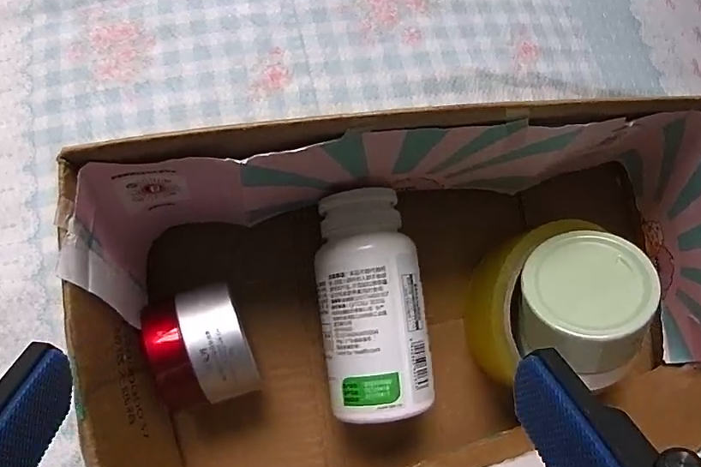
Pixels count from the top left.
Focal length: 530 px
Query: Tell me how wide the white pill bottle is.
Result: 0.046 m
Query: Tell me how far it is between the yellow tape roll seen at (492,310) and the pale green tin seen at (587,296).
Result: Roughly 0.047 m in a straight line.
Query: Okay, and how long is the white pill bottle?
Result: Roughly 0.105 m at its longest.
Query: Please tell me the depth of the pale green tin as seen from the camera.
Result: 0.206 m or so.
